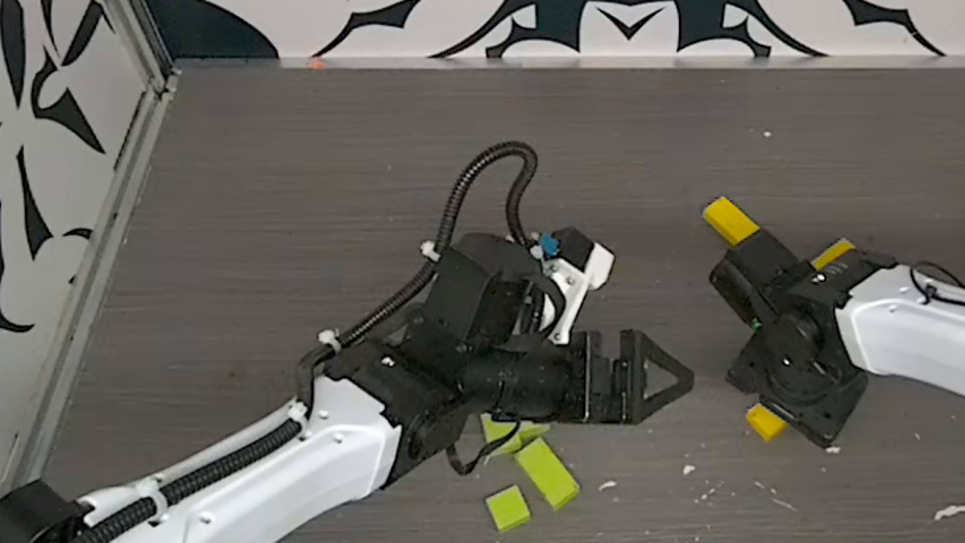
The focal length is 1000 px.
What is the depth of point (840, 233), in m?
1.058
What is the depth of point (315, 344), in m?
0.656
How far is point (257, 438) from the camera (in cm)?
52.3
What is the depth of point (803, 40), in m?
1.268
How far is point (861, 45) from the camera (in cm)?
125.9
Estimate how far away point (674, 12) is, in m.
1.217
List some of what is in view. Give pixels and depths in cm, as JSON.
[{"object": "green block", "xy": [538, 461], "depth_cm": 90.2}, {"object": "small green cube", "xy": [506, 505], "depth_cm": 88.0}]
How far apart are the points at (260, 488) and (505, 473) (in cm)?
41.8
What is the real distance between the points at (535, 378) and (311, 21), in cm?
68.6
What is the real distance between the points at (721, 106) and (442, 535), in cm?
60.7
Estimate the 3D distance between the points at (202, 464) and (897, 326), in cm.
41.4
